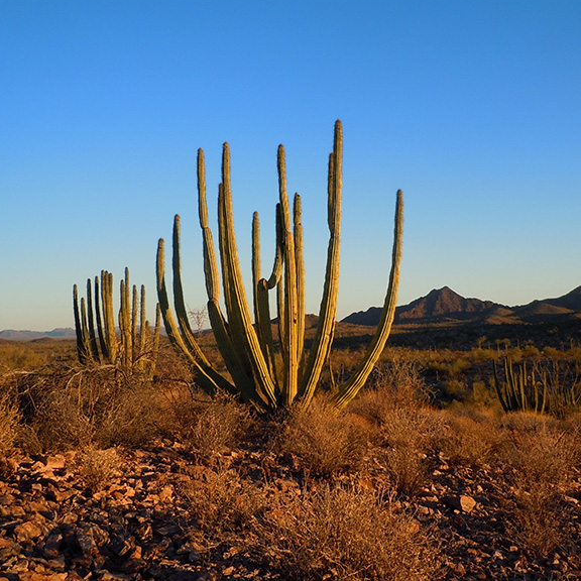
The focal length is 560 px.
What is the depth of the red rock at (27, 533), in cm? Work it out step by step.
Edges: (14, 536), (40, 527)
True span: about 20.1 cm
Span in the image = sqrt((40 - 14)^2 + (536 - 527)^2) = 28 px
Depth = focal length * true span / span in the image = 560 * 20.1 / 28 = 402.0 cm
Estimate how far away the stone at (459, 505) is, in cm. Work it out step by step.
Edges: (445, 497), (475, 507)
True span: about 34.0 cm
Span in the image = sqrt((475 - 445)^2 + (507 - 497)^2) = 32 px
Depth = focal length * true span / span in the image = 560 * 34.0 / 32 = 595.0 cm
